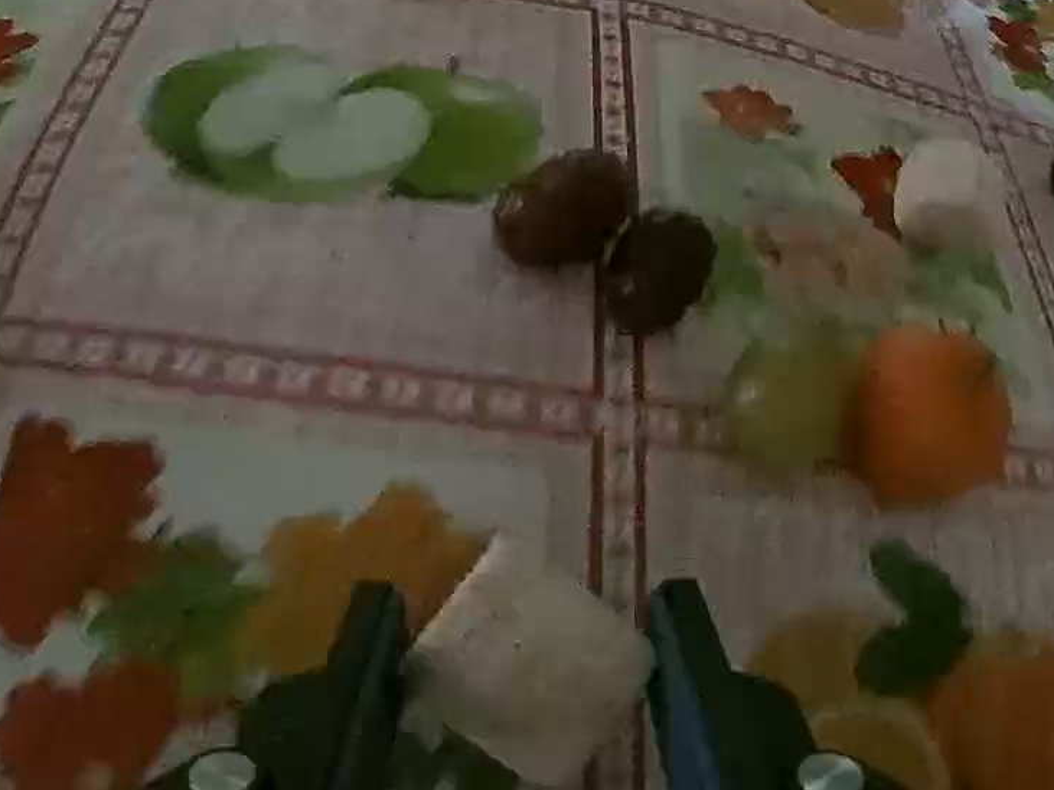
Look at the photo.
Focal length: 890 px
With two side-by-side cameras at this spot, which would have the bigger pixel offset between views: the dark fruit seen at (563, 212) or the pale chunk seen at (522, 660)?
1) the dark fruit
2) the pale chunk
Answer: 2
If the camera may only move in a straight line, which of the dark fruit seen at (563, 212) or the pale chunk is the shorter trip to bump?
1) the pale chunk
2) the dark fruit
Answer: 1
